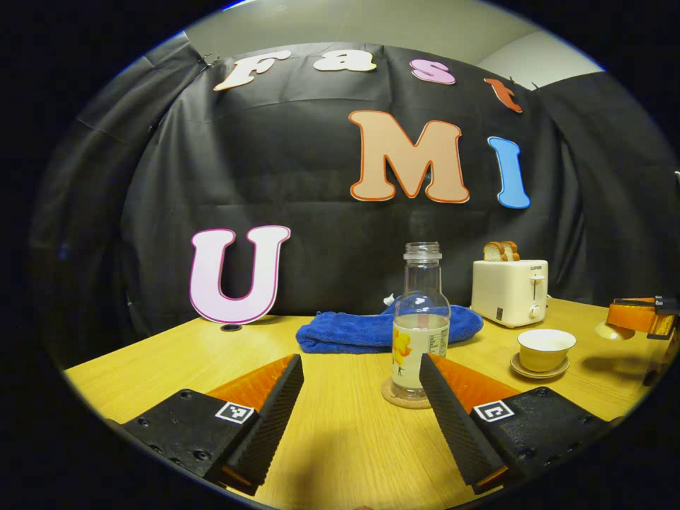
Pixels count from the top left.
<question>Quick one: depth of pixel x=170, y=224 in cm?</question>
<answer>approximately 56.7 cm</answer>
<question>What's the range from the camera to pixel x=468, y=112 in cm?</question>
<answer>approximately 56.2 cm</answer>
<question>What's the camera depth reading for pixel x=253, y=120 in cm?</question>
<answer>approximately 57.7 cm</answer>
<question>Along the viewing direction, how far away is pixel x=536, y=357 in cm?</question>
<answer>approximately 15.7 cm</answer>
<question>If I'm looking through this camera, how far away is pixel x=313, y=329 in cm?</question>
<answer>approximately 36.2 cm</answer>
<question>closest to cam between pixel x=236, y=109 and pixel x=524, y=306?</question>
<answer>pixel x=524, y=306</answer>
